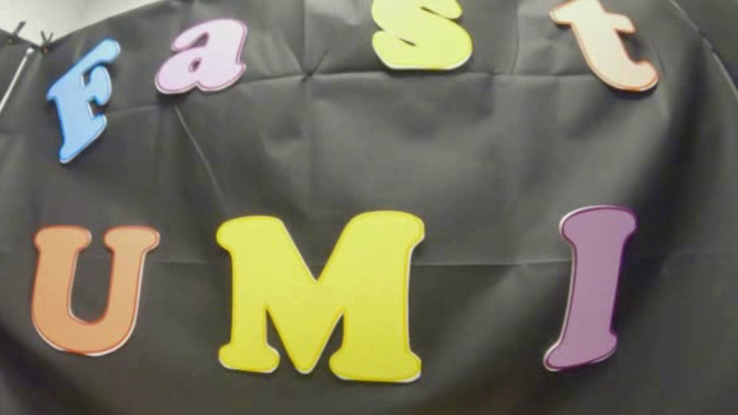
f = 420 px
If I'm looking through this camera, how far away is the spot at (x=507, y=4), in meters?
0.820m
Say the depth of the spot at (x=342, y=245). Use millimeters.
670mm
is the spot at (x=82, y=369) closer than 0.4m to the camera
no
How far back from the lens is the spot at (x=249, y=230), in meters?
0.689m
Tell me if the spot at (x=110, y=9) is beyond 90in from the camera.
no
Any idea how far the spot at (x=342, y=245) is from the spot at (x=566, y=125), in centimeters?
50.4cm
